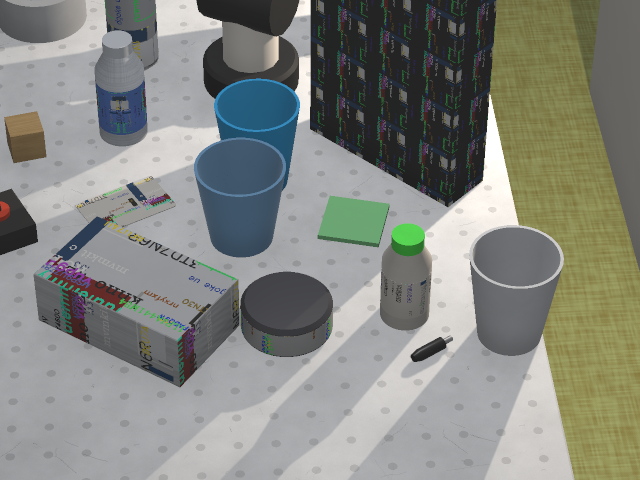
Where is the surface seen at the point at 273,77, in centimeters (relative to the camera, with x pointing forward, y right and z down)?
(211.7, -4.8, -16.8)

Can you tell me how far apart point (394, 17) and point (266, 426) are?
1.353 feet

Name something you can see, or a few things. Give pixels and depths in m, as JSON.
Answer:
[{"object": "can", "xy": [286, 314], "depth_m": 1.855}, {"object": "plug", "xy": [430, 349], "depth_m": 1.857}]

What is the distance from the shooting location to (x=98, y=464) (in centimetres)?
176.5

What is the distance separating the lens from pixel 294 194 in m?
2.033

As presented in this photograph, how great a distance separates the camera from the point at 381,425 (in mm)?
1801

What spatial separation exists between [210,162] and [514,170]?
137.3 cm

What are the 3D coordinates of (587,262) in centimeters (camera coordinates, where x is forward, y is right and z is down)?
(310.3, 40.6, 3.4)

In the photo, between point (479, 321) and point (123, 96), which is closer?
point (479, 321)

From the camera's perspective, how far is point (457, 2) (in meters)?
1.858

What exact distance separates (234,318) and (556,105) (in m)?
1.610

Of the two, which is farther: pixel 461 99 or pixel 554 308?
pixel 554 308

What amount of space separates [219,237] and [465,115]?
263 mm

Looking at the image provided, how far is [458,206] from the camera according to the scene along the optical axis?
202.1cm

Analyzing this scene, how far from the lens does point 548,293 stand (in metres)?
1.816

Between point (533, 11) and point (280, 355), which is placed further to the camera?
point (533, 11)

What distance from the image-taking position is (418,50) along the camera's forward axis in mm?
1929

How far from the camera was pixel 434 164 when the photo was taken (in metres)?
1.999
